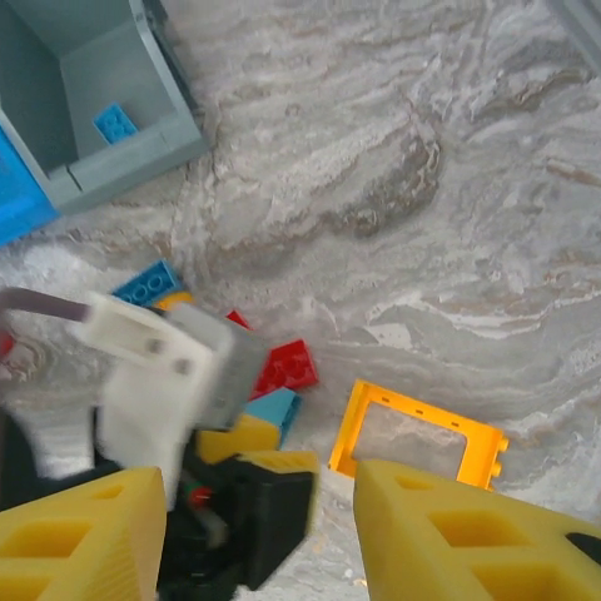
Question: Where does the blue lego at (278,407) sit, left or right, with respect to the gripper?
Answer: Right, judging by the image.

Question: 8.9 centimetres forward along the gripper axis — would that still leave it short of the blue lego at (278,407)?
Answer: yes

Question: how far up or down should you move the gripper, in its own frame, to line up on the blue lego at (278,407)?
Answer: It's 14.6 centimetres down in the gripper's frame.

